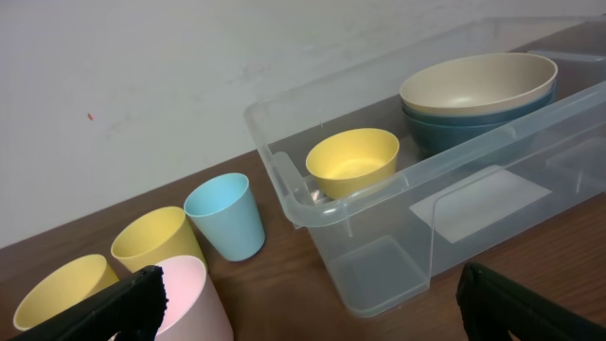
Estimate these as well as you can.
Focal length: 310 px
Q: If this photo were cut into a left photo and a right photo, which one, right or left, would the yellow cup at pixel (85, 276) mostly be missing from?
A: right
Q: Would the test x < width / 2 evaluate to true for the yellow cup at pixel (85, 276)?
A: yes
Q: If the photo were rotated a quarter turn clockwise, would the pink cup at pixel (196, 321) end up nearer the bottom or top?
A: top
